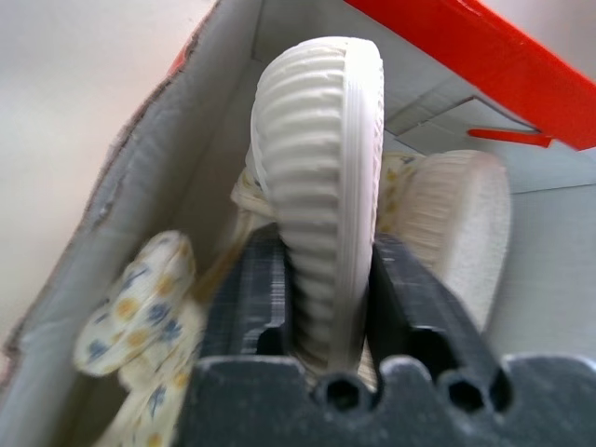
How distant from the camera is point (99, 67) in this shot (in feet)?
0.430

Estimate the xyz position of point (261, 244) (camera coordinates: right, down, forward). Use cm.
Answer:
(-0.7, 0.4, 7.9)

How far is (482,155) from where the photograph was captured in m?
0.125

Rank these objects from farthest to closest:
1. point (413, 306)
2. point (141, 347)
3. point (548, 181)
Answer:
point (548, 181)
point (141, 347)
point (413, 306)

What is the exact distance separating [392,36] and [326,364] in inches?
3.91

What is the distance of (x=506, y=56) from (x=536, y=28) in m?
0.113

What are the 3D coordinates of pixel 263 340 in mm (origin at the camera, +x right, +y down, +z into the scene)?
(-5, 18, 57)

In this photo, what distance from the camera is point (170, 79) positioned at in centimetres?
7.8

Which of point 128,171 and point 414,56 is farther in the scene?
point 414,56

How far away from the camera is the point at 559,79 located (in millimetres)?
106

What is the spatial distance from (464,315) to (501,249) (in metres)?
0.080

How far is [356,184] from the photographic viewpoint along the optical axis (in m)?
0.065

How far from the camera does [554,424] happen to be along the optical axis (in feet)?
0.155

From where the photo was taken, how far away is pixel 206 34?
8.4 cm

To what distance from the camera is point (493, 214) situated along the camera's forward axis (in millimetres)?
123

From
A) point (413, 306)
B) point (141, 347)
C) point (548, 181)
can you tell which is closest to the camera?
point (413, 306)

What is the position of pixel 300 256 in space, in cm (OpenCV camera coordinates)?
(0.1, 0.6, 7.1)

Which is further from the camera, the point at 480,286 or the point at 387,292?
the point at 480,286

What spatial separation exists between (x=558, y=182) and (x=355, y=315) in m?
0.135

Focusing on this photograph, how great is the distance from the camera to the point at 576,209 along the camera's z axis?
14.9cm

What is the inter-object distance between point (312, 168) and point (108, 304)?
2.73 inches

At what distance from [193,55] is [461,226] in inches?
3.52
